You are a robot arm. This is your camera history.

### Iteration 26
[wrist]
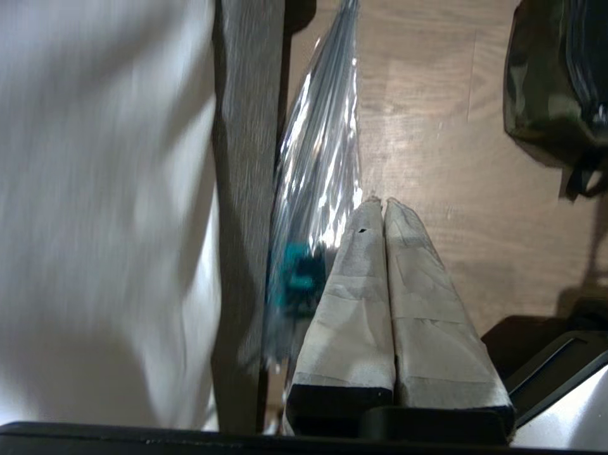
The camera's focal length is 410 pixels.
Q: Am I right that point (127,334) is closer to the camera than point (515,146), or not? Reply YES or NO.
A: YES
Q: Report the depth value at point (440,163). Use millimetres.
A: 593mm
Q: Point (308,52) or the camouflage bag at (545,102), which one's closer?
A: the camouflage bag at (545,102)
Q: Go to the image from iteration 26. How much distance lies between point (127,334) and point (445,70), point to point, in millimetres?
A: 558mm
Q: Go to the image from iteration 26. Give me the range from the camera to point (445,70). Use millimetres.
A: 585mm

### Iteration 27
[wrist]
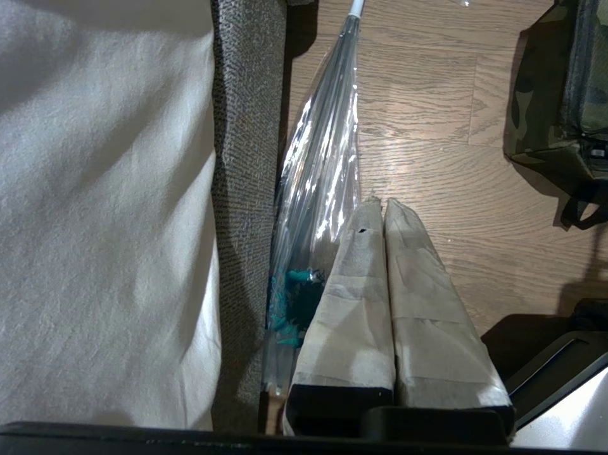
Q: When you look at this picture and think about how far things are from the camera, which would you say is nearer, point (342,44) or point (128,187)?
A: point (128,187)
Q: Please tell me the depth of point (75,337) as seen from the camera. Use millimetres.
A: 163mm
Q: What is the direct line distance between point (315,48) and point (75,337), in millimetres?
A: 544mm
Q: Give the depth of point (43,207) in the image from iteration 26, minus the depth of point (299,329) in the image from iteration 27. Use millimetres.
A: -379mm
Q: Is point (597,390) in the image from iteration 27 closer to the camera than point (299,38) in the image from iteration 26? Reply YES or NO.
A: YES
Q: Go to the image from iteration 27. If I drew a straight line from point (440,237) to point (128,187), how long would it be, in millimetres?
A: 499mm
